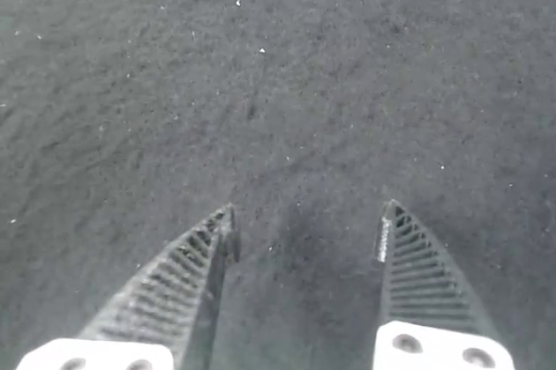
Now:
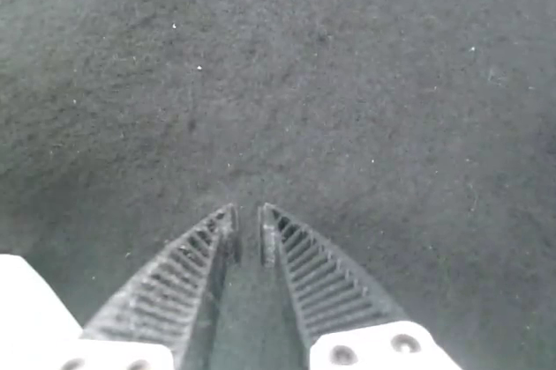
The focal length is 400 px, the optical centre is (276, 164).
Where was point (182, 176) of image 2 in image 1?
[237, 166]
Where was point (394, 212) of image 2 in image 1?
[463, 225]
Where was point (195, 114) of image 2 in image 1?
[256, 100]
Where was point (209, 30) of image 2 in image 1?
[275, 10]
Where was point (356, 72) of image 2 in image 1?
[432, 69]
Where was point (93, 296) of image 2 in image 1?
hidden
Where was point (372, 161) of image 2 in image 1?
[442, 167]
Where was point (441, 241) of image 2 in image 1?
[512, 260]
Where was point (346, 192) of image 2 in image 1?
[412, 198]
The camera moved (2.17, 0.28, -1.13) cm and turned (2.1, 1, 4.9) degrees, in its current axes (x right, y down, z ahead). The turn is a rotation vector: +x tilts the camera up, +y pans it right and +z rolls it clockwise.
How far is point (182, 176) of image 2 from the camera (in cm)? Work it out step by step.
Match in image 1: (237, 166)
Lens distortion: small
Without the rotation = (237, 166) rotated by (-2.1, -1, -4.9) degrees = (231, 184)
Shift in x = 231 − 182 = 49 px
Pixels from centre = 231 − 276 = -45 px
Depth = (focal length × move right − pixels from centre × move ahead) ÷ shift = (400 × 2.17 − (-45) × (-1.13)) ÷ 49 = (868 − 50.85) ÷ 49 = 817.15 ÷ 49 = 16.7 cm
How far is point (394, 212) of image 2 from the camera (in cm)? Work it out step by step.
Match in image 1: (463, 225)
Lens distortion: small
Without the rotation = (463, 225) rotated by (-2.1, -1, -4.9) degrees = (461, 224)
Shift in x = 461 − 394 = 67 px
Pixels from centre = 461 − 276 = 185 px
Depth = (focal length × move right − pixels from centre × move ahead) ÷ shift = (400 × 2.17 − 185 × (-1.13)) ÷ 67 = (868 − (-209.05)) ÷ 67 = 1077.05 ÷ 67 = 16.1 cm
